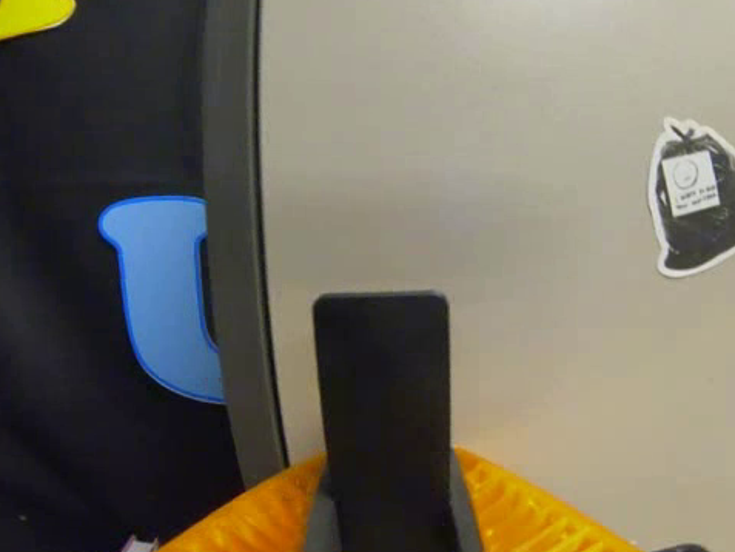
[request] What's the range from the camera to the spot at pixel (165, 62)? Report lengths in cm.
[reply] 58 cm.
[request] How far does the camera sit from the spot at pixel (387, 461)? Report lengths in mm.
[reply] 111 mm.
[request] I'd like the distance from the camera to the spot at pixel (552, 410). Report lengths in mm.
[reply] 141 mm.
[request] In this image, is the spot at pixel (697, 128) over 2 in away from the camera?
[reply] Yep.
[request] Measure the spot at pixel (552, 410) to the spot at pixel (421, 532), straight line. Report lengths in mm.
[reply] 58 mm.
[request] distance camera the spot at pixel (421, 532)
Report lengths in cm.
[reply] 11 cm.
